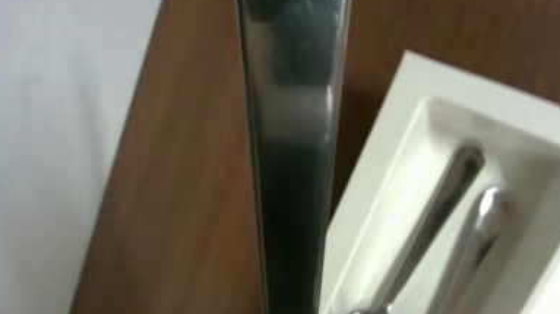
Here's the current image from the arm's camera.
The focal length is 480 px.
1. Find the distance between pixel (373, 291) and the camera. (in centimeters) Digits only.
32.5
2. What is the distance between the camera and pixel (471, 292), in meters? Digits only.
0.300
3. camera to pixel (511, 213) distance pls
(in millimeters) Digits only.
290
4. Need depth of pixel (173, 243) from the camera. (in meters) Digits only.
0.396
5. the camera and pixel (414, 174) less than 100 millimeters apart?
No
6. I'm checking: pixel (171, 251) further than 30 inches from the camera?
No
